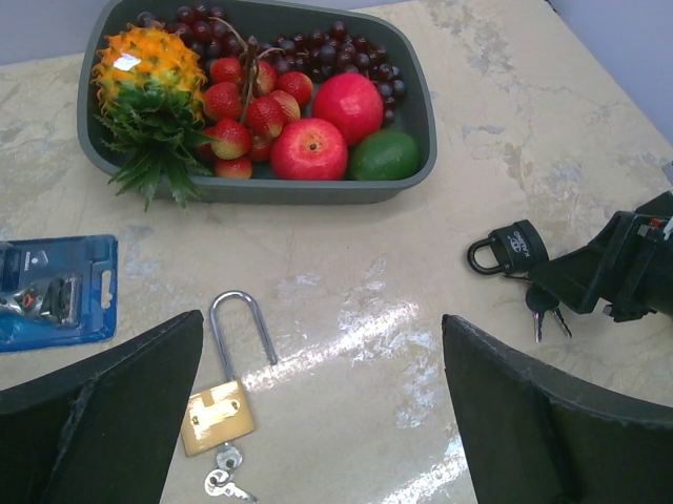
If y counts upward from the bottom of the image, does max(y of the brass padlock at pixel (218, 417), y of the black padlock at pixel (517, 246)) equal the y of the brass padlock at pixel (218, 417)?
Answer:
no
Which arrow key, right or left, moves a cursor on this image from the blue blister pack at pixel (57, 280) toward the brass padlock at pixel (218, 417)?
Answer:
right
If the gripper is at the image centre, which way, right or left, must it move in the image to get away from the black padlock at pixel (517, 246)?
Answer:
left
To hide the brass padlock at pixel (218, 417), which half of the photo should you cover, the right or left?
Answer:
left
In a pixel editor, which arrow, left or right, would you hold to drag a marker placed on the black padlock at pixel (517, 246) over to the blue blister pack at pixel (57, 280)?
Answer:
left
